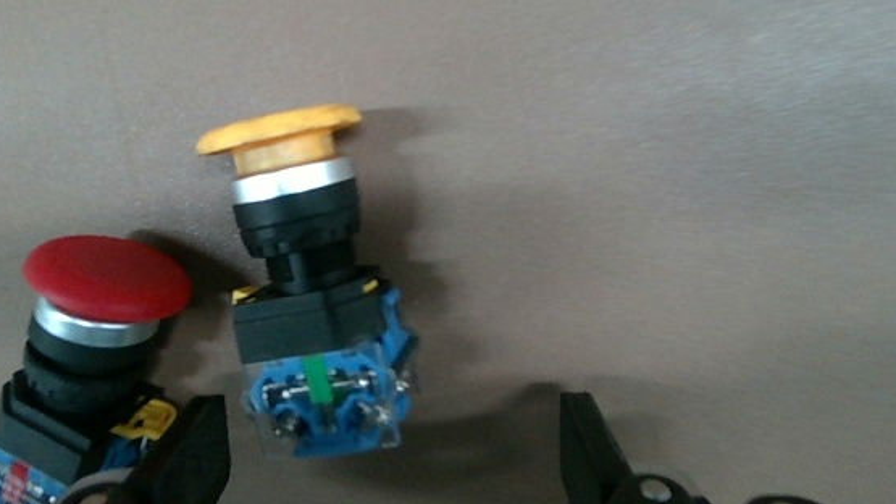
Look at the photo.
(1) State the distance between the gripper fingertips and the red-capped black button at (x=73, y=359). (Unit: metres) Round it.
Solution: About 0.08 metres
